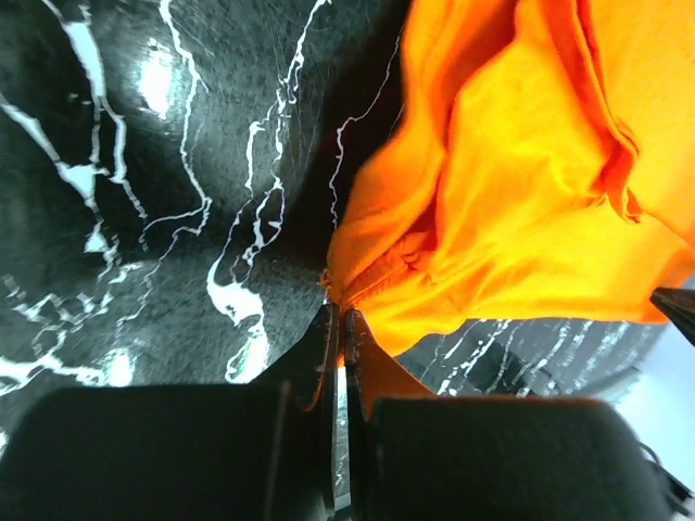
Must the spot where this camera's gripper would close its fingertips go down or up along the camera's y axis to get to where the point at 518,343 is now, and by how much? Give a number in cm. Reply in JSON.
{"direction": "down", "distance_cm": 4.8}

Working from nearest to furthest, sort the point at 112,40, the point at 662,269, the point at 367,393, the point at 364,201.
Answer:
the point at 367,393, the point at 112,40, the point at 364,201, the point at 662,269

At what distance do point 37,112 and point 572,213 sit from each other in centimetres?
28.1

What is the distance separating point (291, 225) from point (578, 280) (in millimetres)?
271

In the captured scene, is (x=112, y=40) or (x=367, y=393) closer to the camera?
(x=367, y=393)

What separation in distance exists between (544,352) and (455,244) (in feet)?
0.88

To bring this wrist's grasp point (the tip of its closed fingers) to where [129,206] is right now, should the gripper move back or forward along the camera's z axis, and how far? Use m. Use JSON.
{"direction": "back", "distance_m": 0.024}

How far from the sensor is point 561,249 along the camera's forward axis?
29.5 centimetres

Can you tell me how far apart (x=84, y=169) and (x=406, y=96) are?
0.11 meters

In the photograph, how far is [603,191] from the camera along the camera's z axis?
0.27m

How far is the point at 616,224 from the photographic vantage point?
32.5 cm

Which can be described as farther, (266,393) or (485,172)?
(485,172)

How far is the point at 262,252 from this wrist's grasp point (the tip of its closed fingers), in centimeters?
4.1

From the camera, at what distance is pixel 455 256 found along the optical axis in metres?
0.20

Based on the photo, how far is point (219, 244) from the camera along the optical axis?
0.490ft

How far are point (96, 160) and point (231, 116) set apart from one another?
0.131 ft

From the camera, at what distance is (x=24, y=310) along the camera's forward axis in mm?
123

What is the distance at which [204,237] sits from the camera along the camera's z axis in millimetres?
145

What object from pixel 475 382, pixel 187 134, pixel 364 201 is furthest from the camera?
pixel 475 382

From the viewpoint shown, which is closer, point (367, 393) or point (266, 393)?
point (266, 393)

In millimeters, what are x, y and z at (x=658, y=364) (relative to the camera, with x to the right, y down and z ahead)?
(563, 181, 761)

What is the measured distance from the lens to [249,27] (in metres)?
0.12

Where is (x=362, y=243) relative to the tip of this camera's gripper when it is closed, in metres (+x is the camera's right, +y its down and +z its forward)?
(0.007, -0.028, 0.018)

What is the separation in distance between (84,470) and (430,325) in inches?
7.78

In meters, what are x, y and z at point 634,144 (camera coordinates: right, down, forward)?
(0.175, -0.073, 0.256)

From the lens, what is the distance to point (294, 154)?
5.84 inches

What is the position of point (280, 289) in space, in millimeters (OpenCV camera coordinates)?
(-28, 10, 176)
